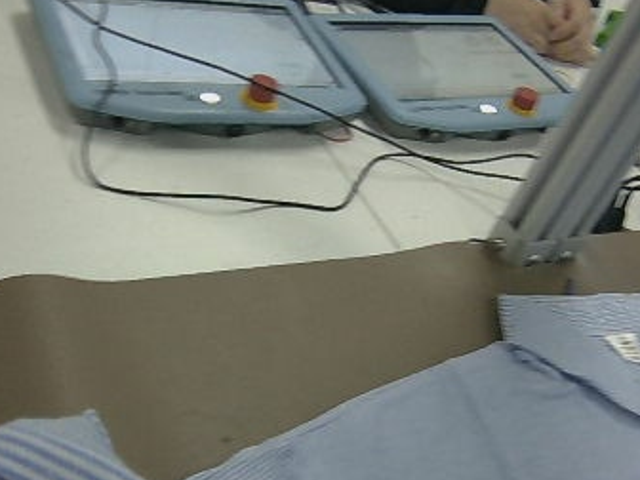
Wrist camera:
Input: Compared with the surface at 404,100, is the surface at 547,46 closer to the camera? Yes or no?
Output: No.
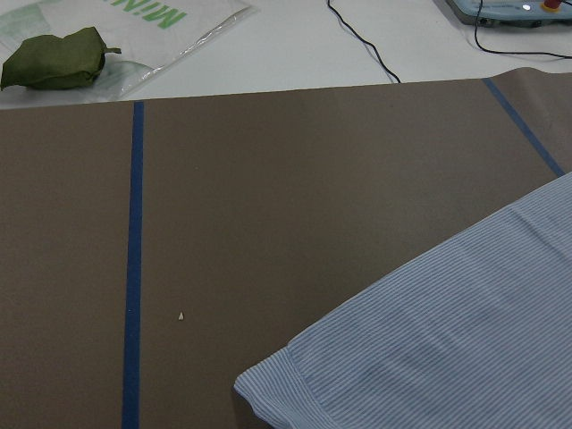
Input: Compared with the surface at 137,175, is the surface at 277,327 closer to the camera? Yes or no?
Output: Yes.
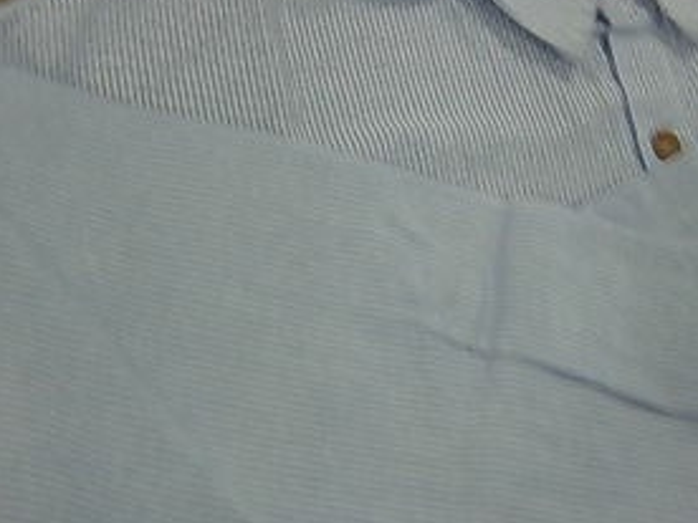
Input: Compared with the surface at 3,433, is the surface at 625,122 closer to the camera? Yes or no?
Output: No.
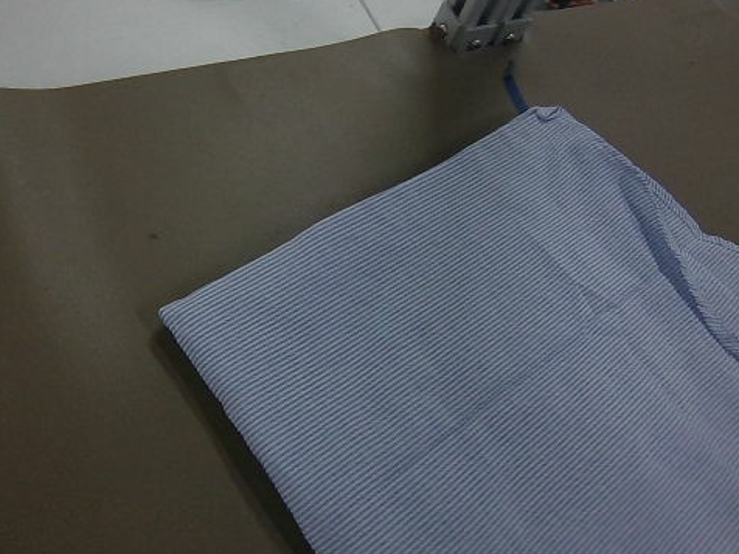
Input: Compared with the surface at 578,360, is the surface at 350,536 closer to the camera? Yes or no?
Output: Yes.
